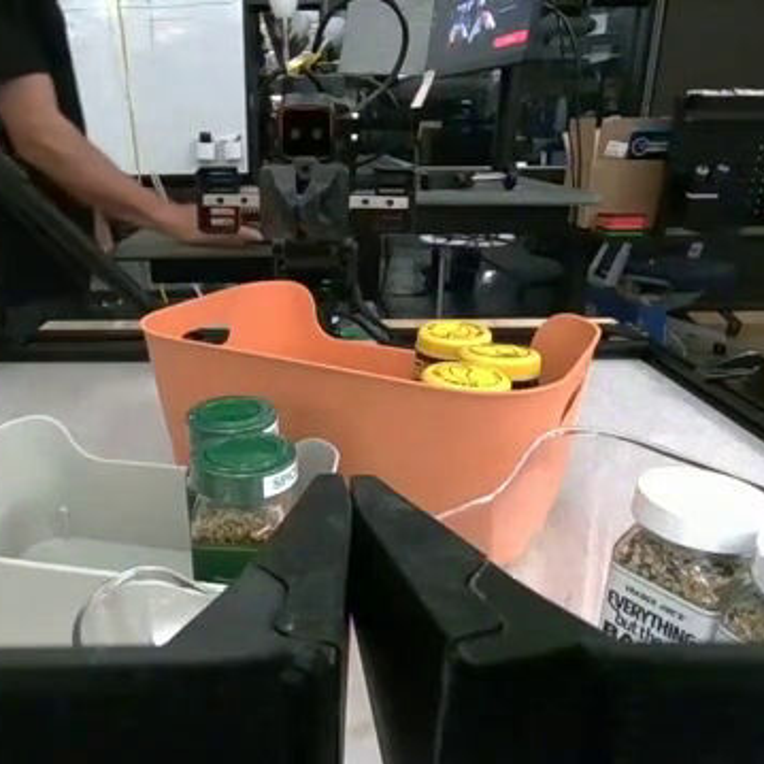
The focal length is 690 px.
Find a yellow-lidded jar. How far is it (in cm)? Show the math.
Position in the image: (513, 360)
Endpoints: (466, 363), (540, 368)
Span in pixels = √((540 − 466)² + (368 − 363)²) = 74 px
Actual span ≈ 4.4 cm
Distance = focal length × actual span / span in pixels = 690 × 4.4 / 74 = 41.0 cm
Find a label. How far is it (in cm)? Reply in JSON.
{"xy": [645, 616], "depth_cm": 26.2}
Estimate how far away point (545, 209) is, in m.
1.123
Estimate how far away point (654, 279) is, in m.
3.351
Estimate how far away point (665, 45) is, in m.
2.656
